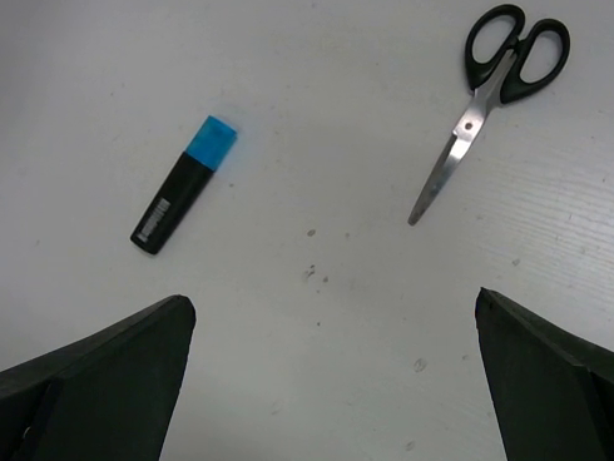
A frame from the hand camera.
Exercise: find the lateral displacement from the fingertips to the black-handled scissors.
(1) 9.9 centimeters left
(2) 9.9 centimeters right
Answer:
(2) 9.9 centimeters right
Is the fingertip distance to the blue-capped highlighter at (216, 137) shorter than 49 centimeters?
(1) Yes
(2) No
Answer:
(1) Yes
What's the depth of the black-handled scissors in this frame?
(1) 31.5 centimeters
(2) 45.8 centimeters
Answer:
(1) 31.5 centimeters
